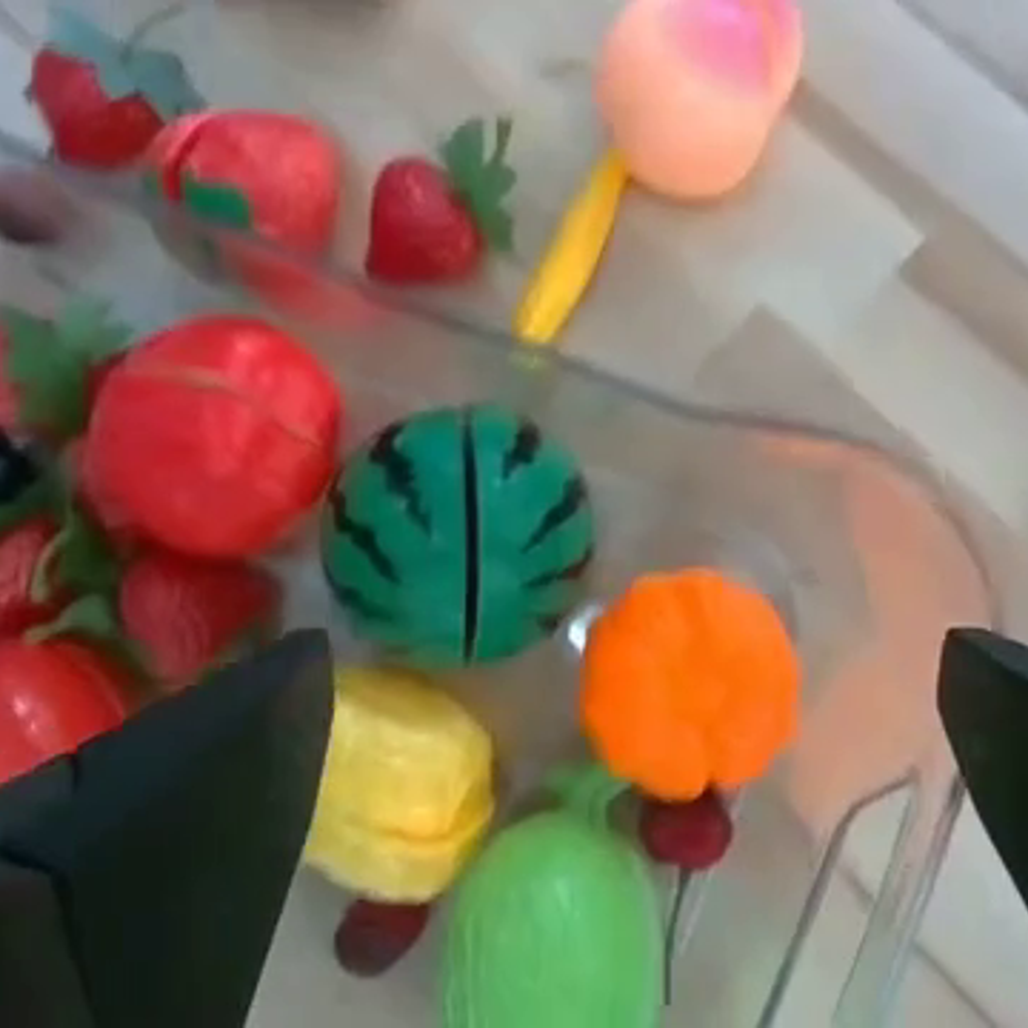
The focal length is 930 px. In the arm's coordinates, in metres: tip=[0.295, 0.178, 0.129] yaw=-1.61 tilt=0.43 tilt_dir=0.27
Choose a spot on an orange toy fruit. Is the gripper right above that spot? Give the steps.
Orange toy fruit: pixel (689, 675)
Spot straight below the gripper: (687, 616)
Gap right in the picture ≈ 0.001 m
Gap up in the picture ≈ -0.013 m
Picture right, in the arm's axes = (cos(yaw), sin(yaw)) = (cos(-1.61), sin(-1.61)) = (-0.039, -0.999)
Picture up, in the arm's axes = (-sin(yaw), cos(yaw)) = (0.999, -0.039)
Move = gap right × picture right + gap up × picture up = 0.001 × (-0.039, -0.999) + (-0.013) × (0.999, -0.039) = (-0.013, 0.000) m
Goal = tip + move = (0.295, 0.178) + (-0.013, 0.000) = (0.282, 0.178) m
Distance to move = √((-0.013)² + 0.000²) = 0.013 m
Lined up (within 0.02 m)? 0.013 < 0.02, so yes
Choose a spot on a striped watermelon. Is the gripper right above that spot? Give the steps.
Striped watermelon: pixel (455, 526)
Spot straight below the gripper: (687, 616)
Gap right in the picture ≈ -0.047 m
Gap up in the picture ≈ 0.019 m
Picture right, in the arm's axes = (cos(yaw), sin(yaw)) = (cos(-1.61), sin(-1.61)) = (-0.039, -0.999)
Picture up, in the arm's axes = (-sin(yaw), cos(yaw)) = (0.999, -0.039)
Move = gap right × picture right + gap up × picture up = -0.047 × (-0.039, -0.999) + 0.019 × (0.999, -0.039) = (0.021, 0.046) m
Goal = tip + move = (0.295, 0.178) + (0.021, 0.046) = (0.316, 0.224) m
Distance to move = √(0.021² + 0.046²) = 0.051 m
Lined up (within 0.02 m)? 0.051 ≥ 0.02, so no
